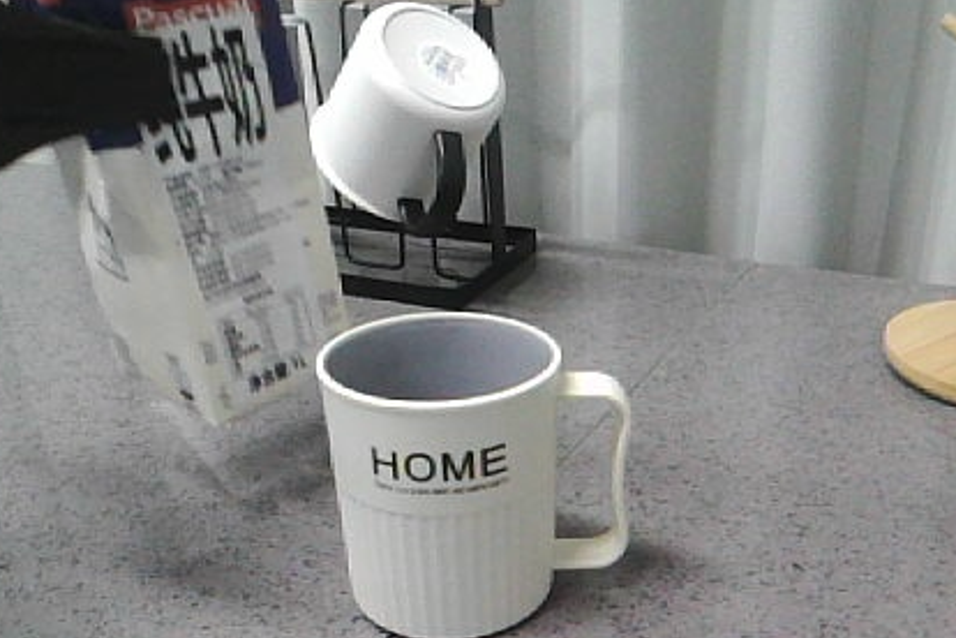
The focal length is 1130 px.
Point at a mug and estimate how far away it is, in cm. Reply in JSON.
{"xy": [412, 407], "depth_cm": 35.3}
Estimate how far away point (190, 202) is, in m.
0.399
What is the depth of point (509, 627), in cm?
41.2
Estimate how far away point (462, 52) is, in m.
0.625
